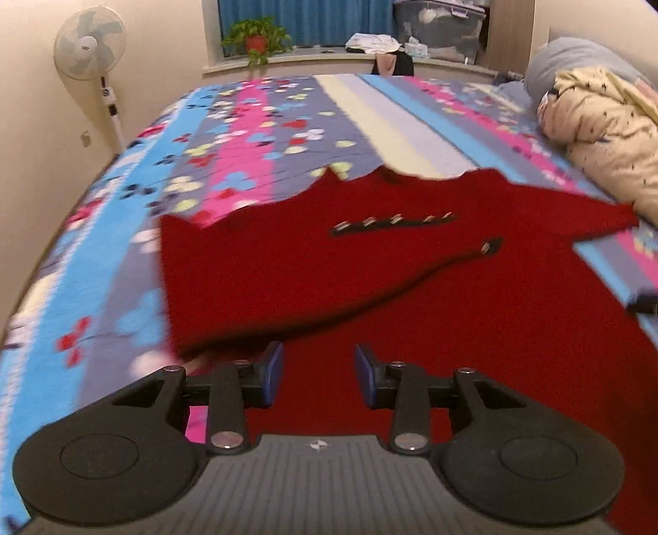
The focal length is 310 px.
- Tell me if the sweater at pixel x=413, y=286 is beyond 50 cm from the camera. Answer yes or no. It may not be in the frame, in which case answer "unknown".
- No.
